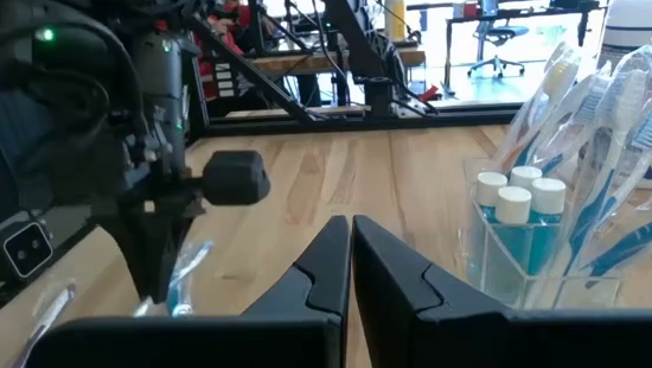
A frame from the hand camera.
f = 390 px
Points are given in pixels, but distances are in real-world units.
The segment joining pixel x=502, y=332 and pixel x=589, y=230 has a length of 23.0 cm.
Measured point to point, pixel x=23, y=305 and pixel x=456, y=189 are 47.8 cm apart.
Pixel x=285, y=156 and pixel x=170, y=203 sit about 37.5 cm from each other.
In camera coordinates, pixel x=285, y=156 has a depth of 64.2 cm.
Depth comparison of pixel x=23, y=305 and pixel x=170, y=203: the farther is pixel x=23, y=305.
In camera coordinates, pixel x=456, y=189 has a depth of 49.3 cm.
